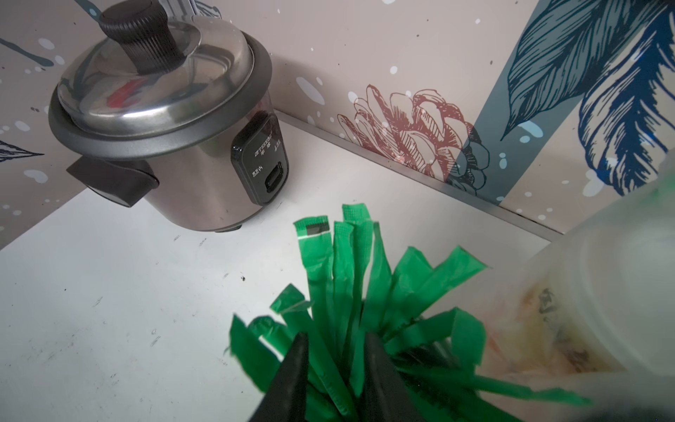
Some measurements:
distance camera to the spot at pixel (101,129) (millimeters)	191
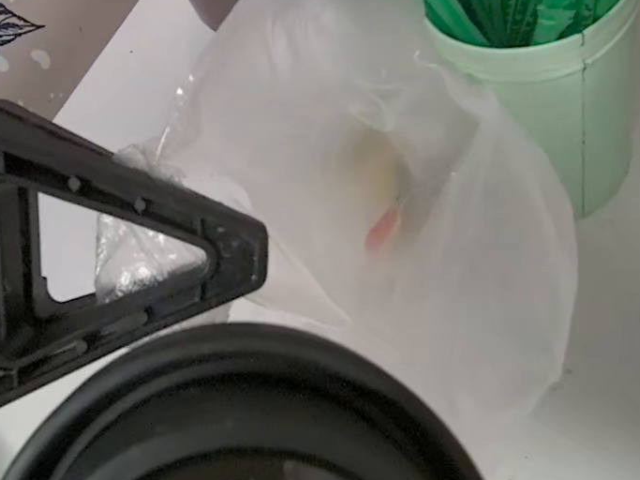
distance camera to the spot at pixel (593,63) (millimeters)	321
